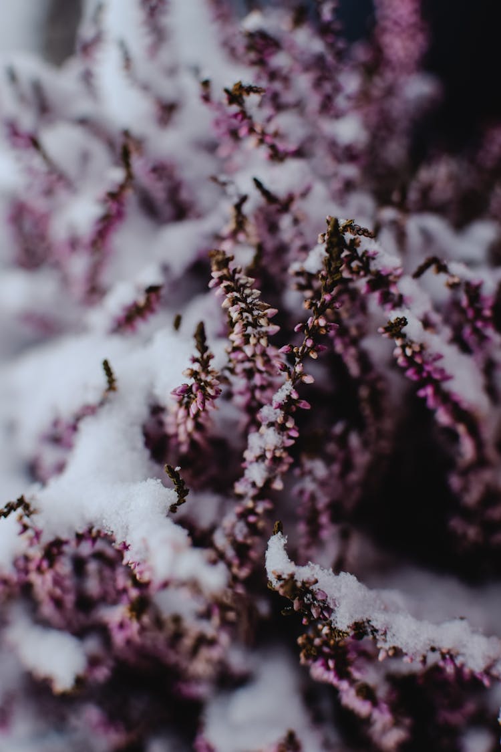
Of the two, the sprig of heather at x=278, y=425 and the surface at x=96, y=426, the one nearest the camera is the sprig of heather at x=278, y=425.
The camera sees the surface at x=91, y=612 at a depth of 8.3 inches.
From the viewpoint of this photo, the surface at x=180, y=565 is 5.4 inches away.
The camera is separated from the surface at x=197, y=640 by 7.6 inches.
